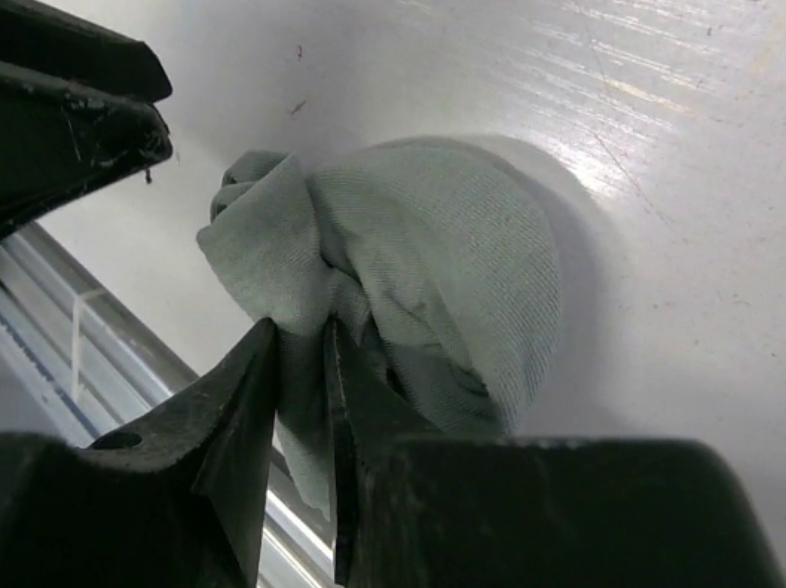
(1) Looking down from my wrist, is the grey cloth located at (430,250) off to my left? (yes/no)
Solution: No
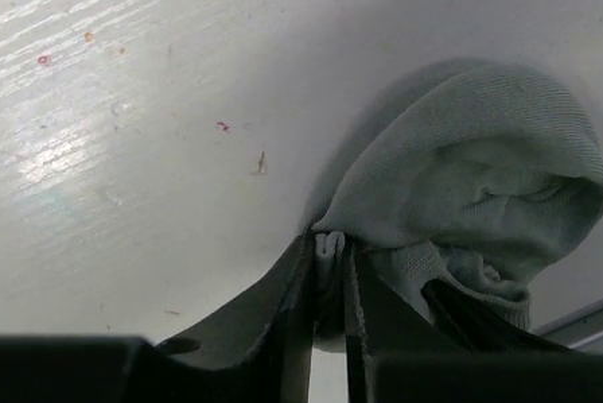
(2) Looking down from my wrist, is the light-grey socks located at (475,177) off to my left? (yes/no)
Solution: No
